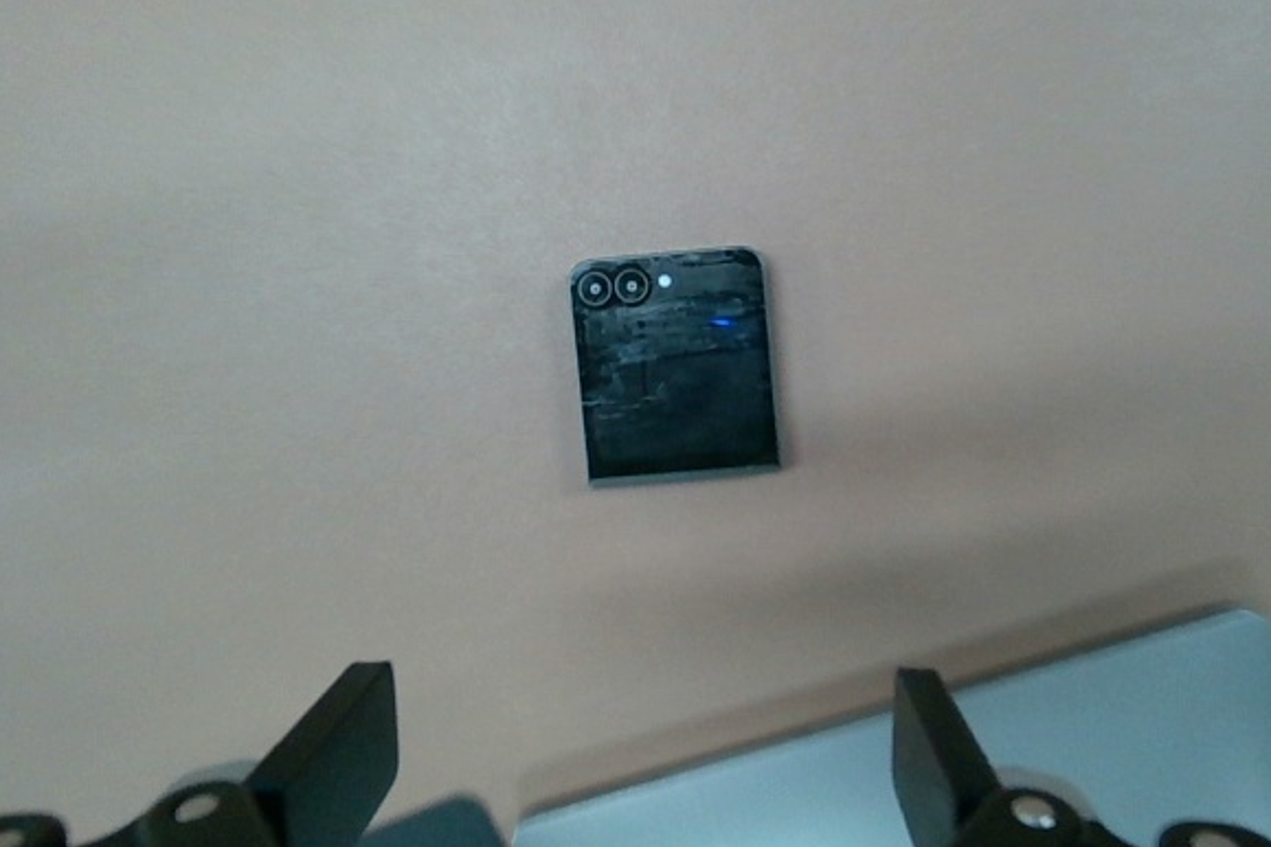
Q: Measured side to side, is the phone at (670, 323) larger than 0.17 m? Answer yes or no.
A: No
